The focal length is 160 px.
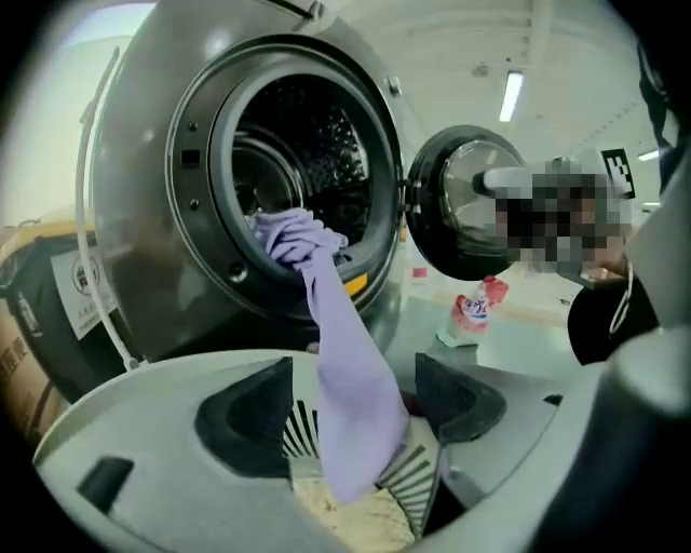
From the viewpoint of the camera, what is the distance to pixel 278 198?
60.8 centimetres

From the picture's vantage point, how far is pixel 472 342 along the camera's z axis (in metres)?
0.47

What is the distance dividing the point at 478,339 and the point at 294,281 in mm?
633

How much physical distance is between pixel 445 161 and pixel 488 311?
497mm

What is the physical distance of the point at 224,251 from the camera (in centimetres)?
12.8

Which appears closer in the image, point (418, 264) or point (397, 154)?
point (397, 154)

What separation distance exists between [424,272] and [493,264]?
0.45m

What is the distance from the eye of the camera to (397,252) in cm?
46.4

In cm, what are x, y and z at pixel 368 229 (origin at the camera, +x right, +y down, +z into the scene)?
(5.4, -13.6, 44.9)

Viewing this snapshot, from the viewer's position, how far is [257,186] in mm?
524

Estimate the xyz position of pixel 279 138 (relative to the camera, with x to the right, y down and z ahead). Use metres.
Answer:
(-0.271, -0.536, 0.488)

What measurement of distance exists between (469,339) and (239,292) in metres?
0.64

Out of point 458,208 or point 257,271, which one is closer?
point 257,271

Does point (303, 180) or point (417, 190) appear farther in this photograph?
point (303, 180)

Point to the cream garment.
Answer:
(346, 524)

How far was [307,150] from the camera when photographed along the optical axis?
0.53 metres

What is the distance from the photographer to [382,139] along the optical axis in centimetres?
30.9

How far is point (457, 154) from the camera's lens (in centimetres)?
31.1
